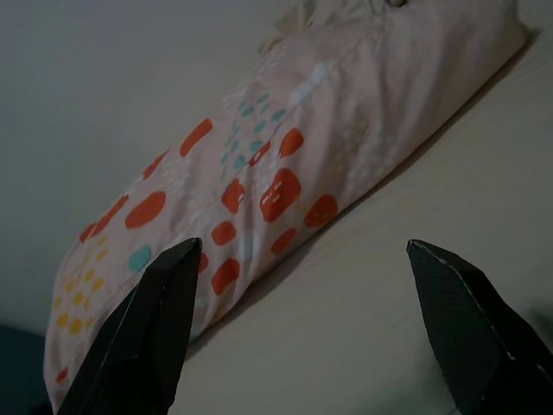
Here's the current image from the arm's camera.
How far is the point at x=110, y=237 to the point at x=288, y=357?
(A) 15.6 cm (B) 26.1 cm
(B) 26.1 cm
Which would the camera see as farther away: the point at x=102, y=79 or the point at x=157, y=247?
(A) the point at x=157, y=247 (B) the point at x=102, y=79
(B) the point at x=102, y=79
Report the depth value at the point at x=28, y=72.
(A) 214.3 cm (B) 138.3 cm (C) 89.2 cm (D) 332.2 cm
(C) 89.2 cm
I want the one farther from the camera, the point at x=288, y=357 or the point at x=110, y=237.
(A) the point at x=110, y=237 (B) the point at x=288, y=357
(A) the point at x=110, y=237
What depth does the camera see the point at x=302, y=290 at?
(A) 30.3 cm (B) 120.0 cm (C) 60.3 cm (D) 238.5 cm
(A) 30.3 cm
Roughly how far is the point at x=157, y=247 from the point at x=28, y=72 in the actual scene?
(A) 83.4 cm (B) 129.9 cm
(A) 83.4 cm
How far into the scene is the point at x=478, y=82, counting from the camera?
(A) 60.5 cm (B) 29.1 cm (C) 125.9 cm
(B) 29.1 cm
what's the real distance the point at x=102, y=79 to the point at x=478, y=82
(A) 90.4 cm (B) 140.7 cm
(A) 90.4 cm
